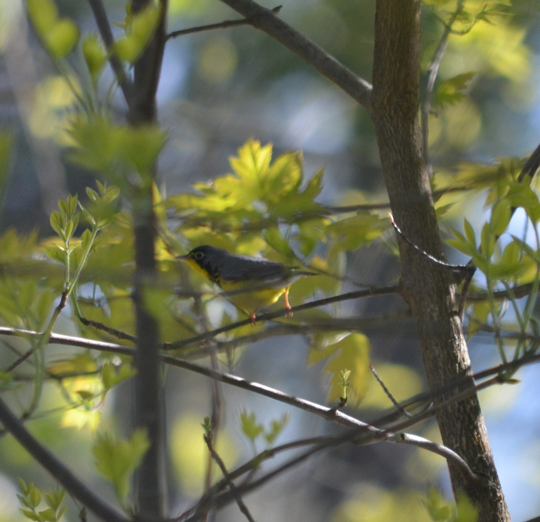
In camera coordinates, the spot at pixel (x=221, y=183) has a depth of 91 centimetres.
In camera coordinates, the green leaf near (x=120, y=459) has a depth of 65 centimetres.
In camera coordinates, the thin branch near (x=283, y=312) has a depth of 86 centimetres.
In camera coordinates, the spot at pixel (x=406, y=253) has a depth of 88 centimetres.
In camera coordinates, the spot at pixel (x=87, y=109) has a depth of 64 centimetres.
